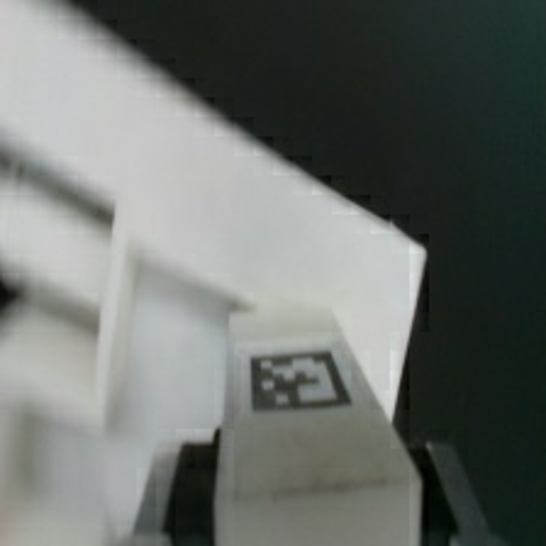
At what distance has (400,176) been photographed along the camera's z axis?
146 millimetres

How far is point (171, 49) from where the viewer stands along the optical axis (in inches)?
5.16

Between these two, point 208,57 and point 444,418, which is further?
point 444,418

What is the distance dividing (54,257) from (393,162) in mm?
116

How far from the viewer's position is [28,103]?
0.102 metres

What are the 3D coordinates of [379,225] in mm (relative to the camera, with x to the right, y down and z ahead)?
(32, -7, 119)

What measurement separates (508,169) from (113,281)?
0.146 metres

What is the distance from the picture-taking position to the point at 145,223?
0.110 meters

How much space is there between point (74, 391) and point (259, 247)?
0.060m

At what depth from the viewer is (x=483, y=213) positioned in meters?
0.152

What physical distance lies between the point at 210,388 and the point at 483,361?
112 mm

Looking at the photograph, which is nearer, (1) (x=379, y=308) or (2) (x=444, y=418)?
(1) (x=379, y=308)

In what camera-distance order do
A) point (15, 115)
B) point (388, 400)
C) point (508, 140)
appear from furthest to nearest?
point (508, 140) → point (388, 400) → point (15, 115)

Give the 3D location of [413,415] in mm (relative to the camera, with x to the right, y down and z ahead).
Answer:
(56, 34, 159)

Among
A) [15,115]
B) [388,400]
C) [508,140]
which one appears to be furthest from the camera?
[508,140]

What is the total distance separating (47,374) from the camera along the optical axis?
0.114 meters

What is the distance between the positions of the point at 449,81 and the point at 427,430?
0.079 metres

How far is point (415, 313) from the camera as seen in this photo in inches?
6.06

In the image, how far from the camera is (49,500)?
145 mm

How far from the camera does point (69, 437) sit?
0.144m

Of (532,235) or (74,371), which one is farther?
(532,235)

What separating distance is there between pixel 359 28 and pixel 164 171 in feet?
0.247

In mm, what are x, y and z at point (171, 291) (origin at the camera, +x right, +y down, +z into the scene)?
(-39, 5, 141)
